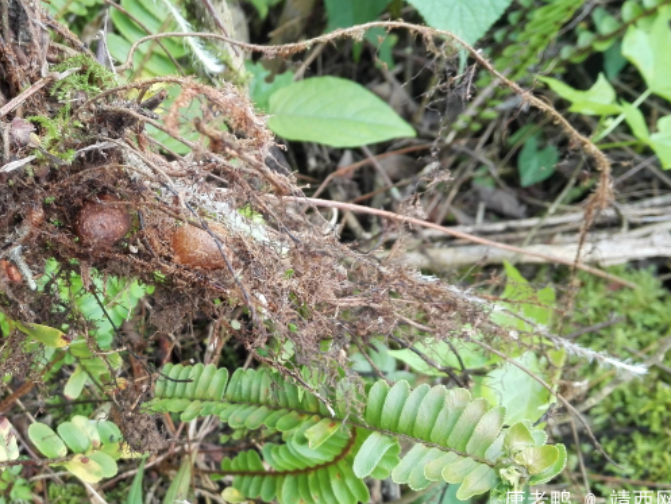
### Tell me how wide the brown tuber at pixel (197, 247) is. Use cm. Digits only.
1.6

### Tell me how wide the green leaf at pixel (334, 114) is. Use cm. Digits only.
3.5

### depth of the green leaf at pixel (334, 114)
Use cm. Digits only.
37.9

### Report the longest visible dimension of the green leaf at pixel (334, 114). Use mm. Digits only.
73

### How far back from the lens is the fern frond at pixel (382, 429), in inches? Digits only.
10.6

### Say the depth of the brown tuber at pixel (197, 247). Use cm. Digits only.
25.3

